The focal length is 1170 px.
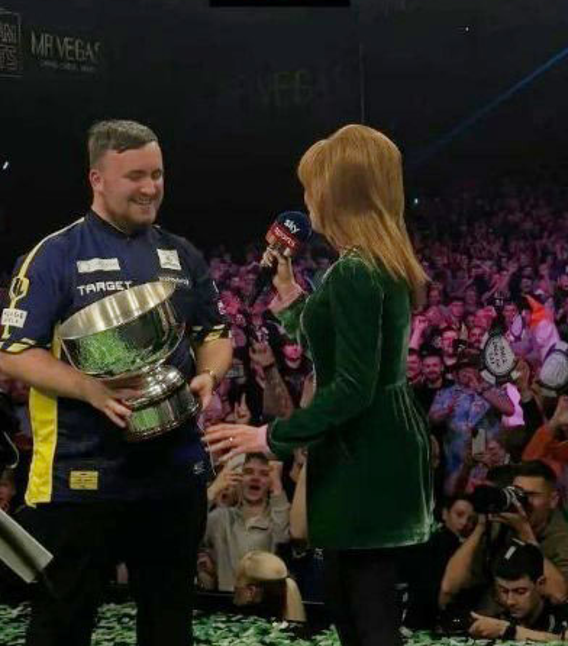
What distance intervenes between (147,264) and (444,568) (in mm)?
1969

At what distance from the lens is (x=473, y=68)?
337 inches

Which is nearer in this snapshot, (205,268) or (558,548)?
(205,268)

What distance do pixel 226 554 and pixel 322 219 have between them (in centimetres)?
234

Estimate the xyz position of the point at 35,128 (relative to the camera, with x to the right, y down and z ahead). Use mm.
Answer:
(-1616, -1267, 7566)

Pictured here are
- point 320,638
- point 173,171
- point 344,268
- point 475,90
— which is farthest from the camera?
point 475,90

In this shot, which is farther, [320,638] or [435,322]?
[435,322]

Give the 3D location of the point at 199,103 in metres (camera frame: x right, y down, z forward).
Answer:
(-0.51, -1.32, 7.03)

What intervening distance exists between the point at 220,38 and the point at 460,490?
3.76m

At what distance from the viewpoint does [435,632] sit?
12.3 feet

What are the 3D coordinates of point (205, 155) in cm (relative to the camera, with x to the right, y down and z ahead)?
(-46, -97, 679)

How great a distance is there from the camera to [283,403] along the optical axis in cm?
470

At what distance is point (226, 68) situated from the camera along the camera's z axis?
284 inches

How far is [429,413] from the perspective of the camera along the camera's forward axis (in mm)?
4576

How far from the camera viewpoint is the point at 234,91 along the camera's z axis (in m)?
7.79

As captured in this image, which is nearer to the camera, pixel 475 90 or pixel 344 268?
pixel 344 268

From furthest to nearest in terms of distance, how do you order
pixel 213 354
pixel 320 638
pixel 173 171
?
1. pixel 173 171
2. pixel 320 638
3. pixel 213 354

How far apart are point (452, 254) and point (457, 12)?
3.64 m

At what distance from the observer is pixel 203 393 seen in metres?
2.41

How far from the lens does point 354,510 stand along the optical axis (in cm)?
210

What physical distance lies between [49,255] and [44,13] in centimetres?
452

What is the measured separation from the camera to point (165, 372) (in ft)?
7.27

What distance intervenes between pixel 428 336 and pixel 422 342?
0.14ft
